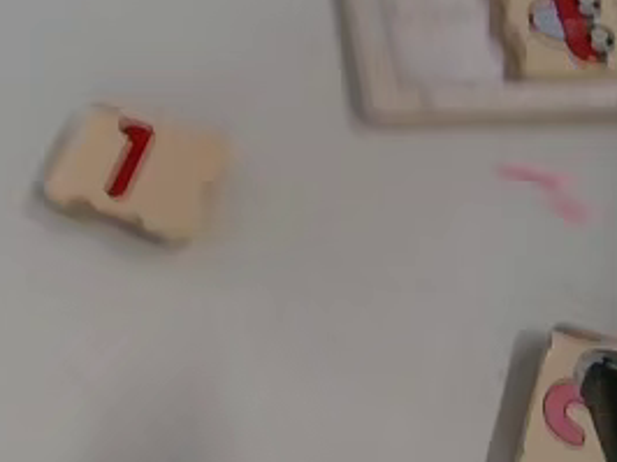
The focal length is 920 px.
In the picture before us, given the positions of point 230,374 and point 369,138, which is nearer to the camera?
point 230,374

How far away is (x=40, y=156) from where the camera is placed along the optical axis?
202mm

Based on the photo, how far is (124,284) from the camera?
18.7 cm

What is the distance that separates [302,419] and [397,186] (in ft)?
0.20

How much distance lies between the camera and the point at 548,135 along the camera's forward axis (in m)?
0.22

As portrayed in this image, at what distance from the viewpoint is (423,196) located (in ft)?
0.68

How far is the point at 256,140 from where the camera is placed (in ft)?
0.69

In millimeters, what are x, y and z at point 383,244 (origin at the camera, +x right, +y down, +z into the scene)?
(16, 3, 200)

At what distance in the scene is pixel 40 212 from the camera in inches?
7.66

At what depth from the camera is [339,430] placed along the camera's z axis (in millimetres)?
175

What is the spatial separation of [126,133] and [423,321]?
3.03 inches

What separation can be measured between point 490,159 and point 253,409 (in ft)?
0.27

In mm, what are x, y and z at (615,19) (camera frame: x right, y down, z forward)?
(75, -52, 239)

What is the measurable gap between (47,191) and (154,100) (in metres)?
0.04

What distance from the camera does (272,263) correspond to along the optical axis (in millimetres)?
194

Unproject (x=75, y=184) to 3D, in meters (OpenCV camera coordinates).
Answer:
(-0.051, -0.010, 0.196)

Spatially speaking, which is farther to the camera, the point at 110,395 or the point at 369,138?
the point at 369,138

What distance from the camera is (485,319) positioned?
19.2 centimetres

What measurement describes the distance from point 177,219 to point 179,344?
2.8 centimetres
